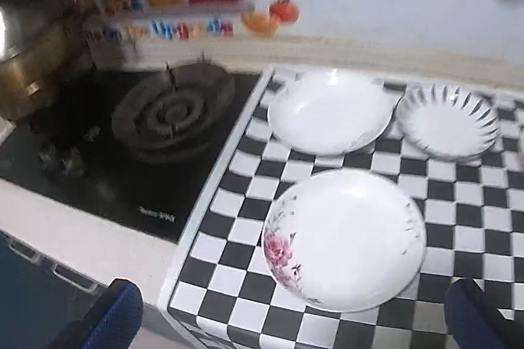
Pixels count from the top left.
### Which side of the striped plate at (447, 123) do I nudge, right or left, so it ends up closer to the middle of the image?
right

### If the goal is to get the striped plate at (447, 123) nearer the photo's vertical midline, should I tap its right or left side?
right

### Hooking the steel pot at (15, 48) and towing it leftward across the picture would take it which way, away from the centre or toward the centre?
away from the centre

